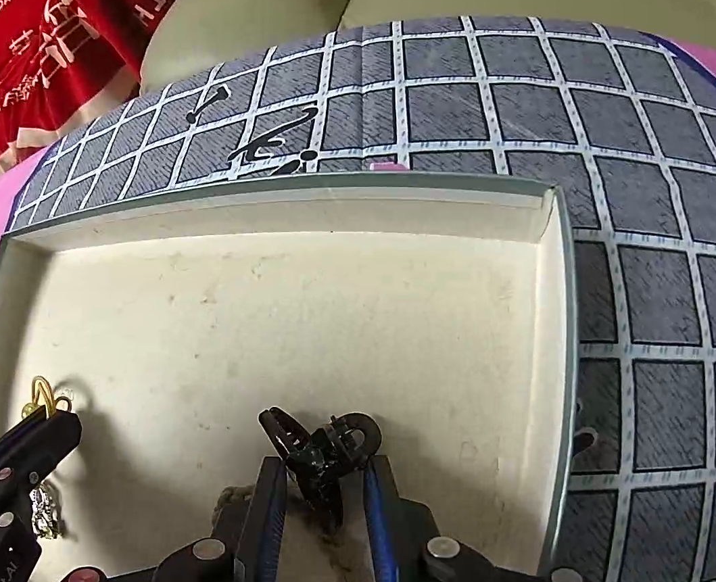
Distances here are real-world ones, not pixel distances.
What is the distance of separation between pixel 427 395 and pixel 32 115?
0.97 metres

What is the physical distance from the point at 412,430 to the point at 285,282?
2.82 inches

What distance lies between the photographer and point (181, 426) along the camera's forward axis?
0.14 m

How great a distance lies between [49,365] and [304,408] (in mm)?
154

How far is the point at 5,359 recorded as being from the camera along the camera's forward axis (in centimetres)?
18.6

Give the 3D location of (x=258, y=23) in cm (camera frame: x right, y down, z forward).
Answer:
(-9.6, -29.4, 37.3)

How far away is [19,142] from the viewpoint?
67.1 centimetres

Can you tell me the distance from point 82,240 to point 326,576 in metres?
0.20

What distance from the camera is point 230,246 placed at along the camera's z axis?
16.9cm

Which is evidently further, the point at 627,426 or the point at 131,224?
the point at 131,224

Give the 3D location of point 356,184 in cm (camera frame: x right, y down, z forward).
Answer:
(0.0, -3.4, 13.0)

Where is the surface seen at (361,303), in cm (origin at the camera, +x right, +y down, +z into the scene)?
(0.1, 0.4, 14.6)

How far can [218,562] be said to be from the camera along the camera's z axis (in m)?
0.06

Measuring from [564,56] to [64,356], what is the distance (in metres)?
0.30

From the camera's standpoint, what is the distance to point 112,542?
5.23 inches

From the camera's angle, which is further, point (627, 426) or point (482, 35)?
point (482, 35)

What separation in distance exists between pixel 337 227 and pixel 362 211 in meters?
0.01

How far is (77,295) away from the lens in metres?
0.19

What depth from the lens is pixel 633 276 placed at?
0.13m

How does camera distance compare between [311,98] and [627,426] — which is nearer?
[627,426]

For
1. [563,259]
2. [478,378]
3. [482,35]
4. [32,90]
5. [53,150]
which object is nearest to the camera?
[563,259]

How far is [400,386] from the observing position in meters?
0.13

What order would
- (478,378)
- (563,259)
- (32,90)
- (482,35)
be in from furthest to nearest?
(32,90), (482,35), (478,378), (563,259)
